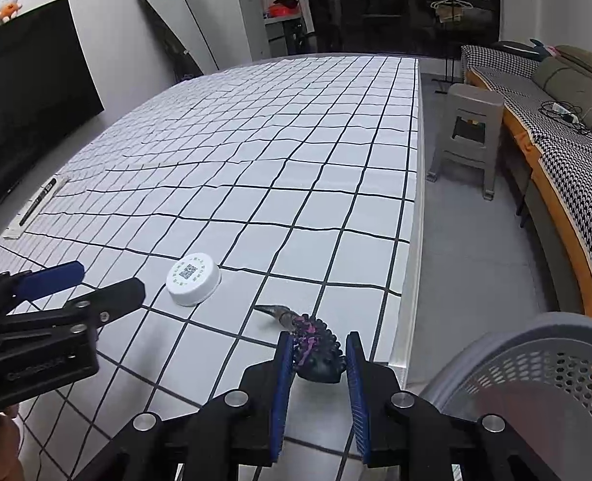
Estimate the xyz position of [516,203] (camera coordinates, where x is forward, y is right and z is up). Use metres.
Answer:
(1.235, 1.128, 0.227)

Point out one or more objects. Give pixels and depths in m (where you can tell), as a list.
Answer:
- grey stool (467, 133): 1.262 m
- grey perforated bin (559, 414)
- table (297, 147): 0.321 m
- dark purple spiky toy (314, 349): 0.112 m

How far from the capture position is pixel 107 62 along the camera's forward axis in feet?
4.362

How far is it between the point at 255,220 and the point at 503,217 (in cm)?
140.0

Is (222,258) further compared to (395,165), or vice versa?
(395,165)

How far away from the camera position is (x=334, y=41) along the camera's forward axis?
3.010 metres

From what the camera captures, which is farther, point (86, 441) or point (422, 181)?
point (422, 181)

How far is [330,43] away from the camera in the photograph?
302.7cm

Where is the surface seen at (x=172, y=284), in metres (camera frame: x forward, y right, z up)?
(0.190, -0.085, -0.028)

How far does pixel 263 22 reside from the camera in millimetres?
2056

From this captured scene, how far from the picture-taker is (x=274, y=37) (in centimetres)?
245.5

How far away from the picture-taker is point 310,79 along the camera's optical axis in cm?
56.2

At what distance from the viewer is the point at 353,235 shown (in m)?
0.207

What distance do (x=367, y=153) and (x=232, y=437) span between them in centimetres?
28.1

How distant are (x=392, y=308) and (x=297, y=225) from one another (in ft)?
0.327

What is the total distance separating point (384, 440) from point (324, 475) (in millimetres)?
69

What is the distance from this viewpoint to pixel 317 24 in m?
2.892

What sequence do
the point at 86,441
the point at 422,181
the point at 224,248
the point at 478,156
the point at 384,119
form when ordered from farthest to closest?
the point at 478,156 > the point at 384,119 > the point at 422,181 > the point at 224,248 > the point at 86,441
